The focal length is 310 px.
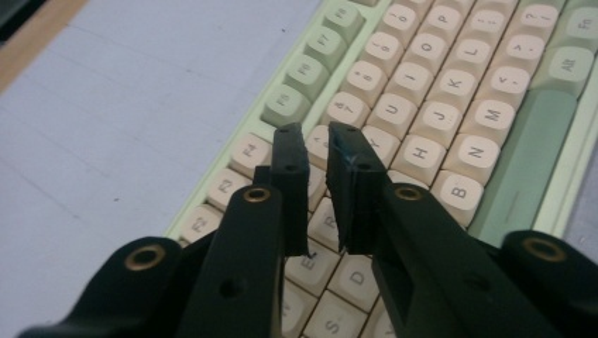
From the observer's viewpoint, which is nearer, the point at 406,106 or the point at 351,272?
the point at 351,272

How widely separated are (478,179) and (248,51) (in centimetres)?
16.5

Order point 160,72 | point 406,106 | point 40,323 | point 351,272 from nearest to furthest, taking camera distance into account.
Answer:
1. point 351,272
2. point 406,106
3. point 40,323
4. point 160,72

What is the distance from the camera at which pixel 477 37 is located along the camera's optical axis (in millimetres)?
143

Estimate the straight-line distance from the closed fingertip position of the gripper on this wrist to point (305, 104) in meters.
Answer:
0.04

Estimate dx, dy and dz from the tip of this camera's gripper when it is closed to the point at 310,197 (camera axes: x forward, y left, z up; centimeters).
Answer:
(1.8, 0.0, -1.6)

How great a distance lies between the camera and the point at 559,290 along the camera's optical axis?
0.172 feet

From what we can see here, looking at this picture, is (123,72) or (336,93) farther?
(123,72)

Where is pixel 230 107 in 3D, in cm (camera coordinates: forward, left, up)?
(19.6, 4.4, 4.0)

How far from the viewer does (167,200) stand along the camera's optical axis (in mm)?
179

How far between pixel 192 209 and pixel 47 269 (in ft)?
0.40

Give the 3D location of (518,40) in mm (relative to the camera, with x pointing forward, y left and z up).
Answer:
(137, -98, 58)

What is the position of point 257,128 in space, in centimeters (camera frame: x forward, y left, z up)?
(14.7, 2.0, 2.0)

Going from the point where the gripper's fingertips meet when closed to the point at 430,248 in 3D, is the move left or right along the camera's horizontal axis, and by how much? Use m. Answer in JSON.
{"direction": "right", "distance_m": 0.021}

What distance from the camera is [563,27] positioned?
137mm

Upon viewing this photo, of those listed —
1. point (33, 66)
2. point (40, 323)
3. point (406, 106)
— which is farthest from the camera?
point (33, 66)

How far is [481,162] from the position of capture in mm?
120

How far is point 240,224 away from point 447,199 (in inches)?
3.39

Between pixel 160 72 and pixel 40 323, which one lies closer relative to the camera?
pixel 40 323

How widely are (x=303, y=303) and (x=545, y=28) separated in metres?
0.16

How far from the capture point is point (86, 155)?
207 mm

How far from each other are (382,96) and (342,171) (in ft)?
0.21

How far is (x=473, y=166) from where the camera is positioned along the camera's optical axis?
12.0cm

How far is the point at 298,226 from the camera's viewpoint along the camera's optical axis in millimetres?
85

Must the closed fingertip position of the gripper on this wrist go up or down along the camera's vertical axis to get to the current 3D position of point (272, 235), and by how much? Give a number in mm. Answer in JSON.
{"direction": "down", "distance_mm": 18}

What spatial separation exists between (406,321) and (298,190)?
40 millimetres

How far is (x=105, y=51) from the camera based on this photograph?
246 mm
